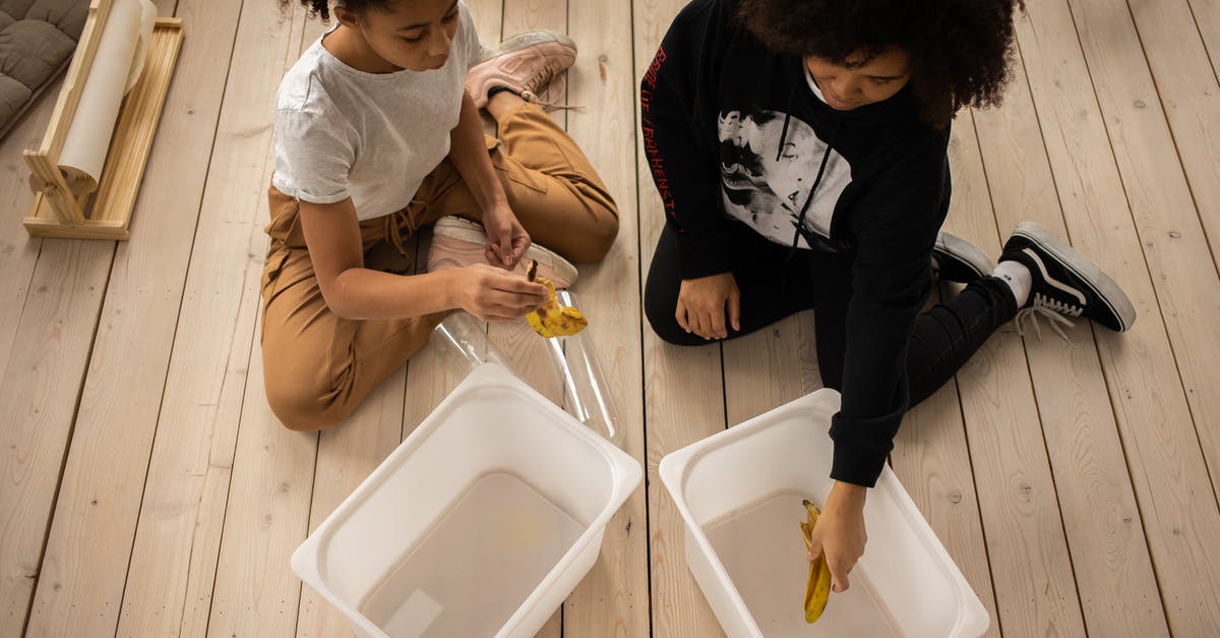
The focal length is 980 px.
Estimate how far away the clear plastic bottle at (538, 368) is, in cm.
149.0
